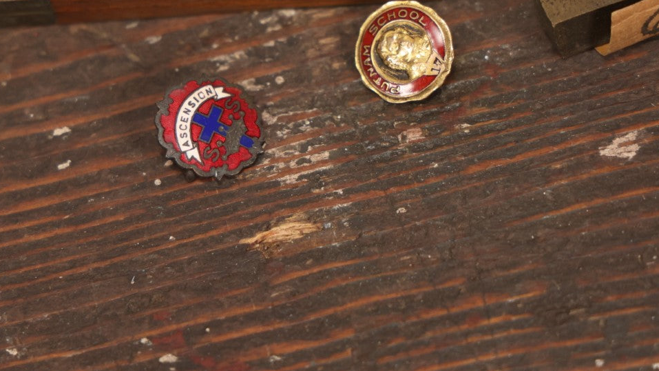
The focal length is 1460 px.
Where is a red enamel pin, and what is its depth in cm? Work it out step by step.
Position in the image: (208, 127)
Opposite edges: (160, 103), (259, 153)
Size in the image = sqrt((259 - 160)**2 + (153 - 103)**2) = 111 px
True size ~ 1.7 cm
Distance = focal length * true size / size in the image = 1460 * 1.7 / 111 = 22.4 cm
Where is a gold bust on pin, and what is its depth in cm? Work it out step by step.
Position in the image: (404, 51)
Opposite edges: (390, 101), (417, 2)
Size in the image = sqrt((417 - 390)**2 + (101 - 2)**2) = 103 px
True size ~ 1.6 cm
Distance = focal length * true size / size in the image = 1460 * 1.6 / 103 = 22.7 cm
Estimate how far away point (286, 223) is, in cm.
21.9
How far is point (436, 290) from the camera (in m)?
0.21
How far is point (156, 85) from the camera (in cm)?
22.9
